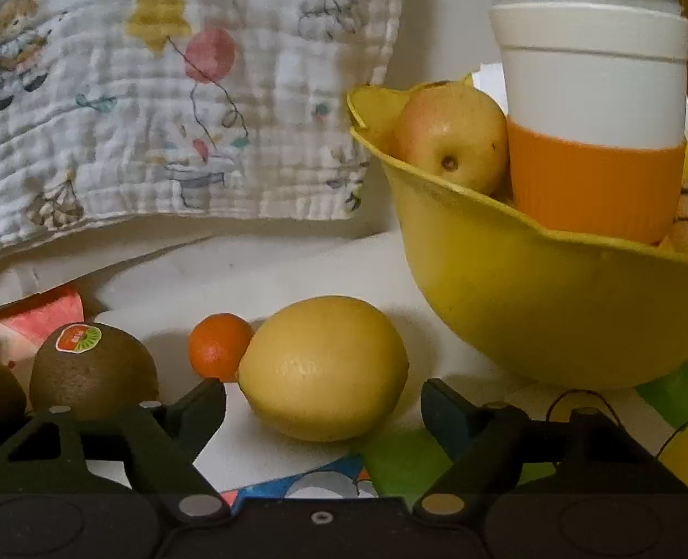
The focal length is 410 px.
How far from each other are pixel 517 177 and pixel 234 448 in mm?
162

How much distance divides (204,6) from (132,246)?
140mm

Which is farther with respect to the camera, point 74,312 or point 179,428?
point 74,312

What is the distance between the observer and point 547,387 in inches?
6.54

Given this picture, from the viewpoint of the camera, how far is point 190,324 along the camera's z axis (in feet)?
0.725

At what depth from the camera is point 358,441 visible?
156 mm

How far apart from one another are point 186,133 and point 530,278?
159mm

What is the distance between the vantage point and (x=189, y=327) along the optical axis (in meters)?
0.220

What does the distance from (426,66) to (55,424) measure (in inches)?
9.73

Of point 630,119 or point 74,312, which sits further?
point 74,312

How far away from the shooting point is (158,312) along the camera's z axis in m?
0.231

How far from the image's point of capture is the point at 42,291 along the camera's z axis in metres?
0.205

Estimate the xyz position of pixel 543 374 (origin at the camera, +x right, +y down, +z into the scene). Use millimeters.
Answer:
(78, 37, 145)

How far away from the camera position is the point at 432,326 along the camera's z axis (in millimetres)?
205

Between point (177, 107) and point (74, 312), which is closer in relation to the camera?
point (177, 107)

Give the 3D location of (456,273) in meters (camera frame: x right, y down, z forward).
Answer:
(0.040, -0.002, 0.144)

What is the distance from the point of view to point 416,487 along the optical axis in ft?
0.447

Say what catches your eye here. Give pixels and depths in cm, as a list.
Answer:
- yellow bowl [567, 309]: 11.2 cm
- lemon [324, 367]: 13.8 cm
